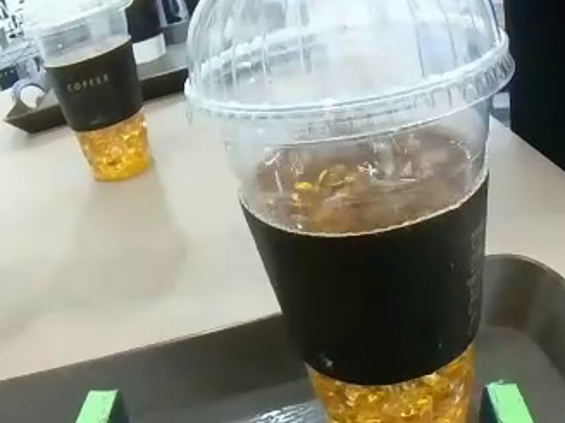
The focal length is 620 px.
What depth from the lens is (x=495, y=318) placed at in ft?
0.897

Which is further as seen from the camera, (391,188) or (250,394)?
(250,394)

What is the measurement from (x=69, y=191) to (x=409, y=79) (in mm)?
448

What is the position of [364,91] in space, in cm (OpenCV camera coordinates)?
(1.8, -2.7, 13.8)

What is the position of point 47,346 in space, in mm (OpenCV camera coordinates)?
(-136, 77, 339)

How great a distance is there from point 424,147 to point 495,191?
10.26 inches

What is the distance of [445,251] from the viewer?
0.164 meters

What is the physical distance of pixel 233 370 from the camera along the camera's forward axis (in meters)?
0.272

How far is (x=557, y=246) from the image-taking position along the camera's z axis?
321mm

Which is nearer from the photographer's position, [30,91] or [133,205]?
[133,205]

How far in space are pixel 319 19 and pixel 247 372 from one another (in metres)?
0.178

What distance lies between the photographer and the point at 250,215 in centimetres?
17.4

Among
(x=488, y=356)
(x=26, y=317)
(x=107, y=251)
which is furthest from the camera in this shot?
(x=107, y=251)

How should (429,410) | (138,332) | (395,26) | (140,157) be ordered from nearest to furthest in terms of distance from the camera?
(395,26)
(429,410)
(138,332)
(140,157)

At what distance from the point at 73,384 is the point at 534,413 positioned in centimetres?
20.1

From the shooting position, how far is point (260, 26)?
0.470ft

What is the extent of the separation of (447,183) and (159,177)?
0.387m

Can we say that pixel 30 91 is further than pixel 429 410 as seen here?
Yes

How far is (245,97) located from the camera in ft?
0.475

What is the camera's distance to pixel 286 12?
14.1cm

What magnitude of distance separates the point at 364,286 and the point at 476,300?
4.6 cm

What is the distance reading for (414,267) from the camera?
162 millimetres

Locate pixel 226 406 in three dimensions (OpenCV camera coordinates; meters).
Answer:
(-0.025, 0.086, 0.267)
